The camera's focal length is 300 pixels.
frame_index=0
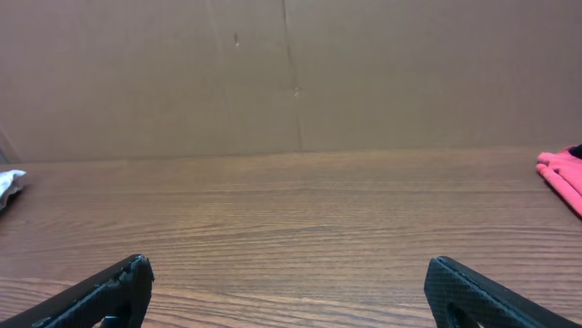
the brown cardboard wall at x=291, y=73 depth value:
57 cm
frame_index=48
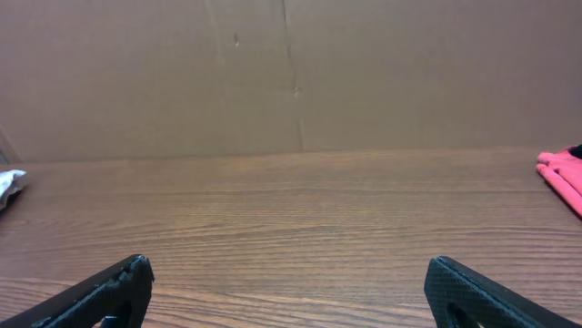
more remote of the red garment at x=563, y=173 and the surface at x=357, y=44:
The surface at x=357, y=44
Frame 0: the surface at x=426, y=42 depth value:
51 cm
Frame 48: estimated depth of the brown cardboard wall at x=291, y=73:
57 cm
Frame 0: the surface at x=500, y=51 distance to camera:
49 cm
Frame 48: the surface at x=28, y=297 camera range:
35 cm
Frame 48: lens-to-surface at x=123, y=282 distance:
8 cm
